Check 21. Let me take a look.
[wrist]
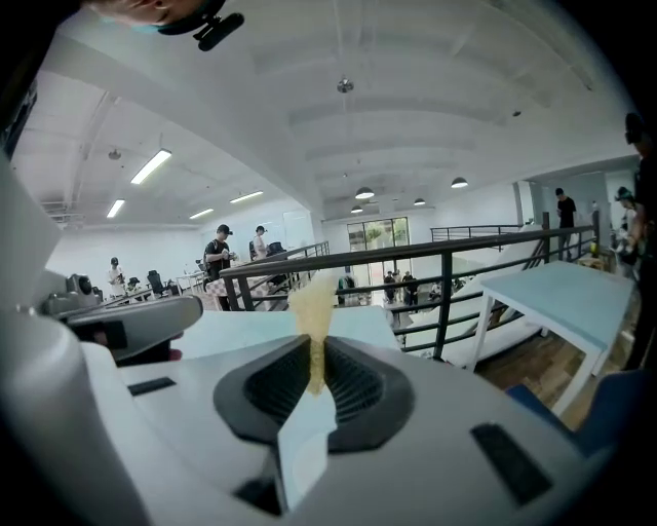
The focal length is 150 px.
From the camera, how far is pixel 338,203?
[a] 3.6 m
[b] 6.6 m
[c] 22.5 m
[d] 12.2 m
b
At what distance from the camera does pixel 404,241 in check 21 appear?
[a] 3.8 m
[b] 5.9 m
b
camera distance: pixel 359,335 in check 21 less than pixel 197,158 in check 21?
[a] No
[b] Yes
b
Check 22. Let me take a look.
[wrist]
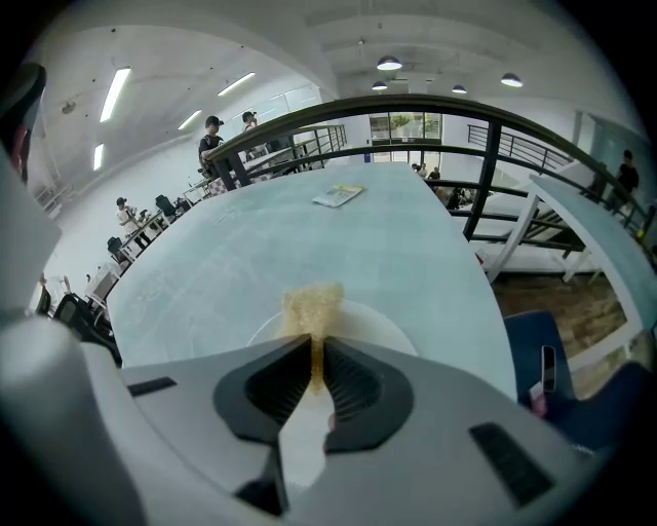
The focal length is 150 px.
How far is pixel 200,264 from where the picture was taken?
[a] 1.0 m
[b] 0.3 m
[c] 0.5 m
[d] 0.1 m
b
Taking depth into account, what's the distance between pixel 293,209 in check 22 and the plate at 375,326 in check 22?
0.3 m
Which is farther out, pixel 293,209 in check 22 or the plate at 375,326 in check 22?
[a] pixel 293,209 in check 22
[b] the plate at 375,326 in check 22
a
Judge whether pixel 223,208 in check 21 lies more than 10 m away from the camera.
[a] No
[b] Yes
a
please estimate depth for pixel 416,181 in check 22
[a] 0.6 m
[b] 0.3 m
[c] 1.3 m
b
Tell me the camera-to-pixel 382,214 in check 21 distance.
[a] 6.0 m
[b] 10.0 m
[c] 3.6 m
a
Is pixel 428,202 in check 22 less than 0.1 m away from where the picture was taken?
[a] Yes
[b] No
b
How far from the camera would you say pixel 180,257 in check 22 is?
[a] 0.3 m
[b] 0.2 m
a
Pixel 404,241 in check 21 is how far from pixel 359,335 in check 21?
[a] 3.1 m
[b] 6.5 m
b
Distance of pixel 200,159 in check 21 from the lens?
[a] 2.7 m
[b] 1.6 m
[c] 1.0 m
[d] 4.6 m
a
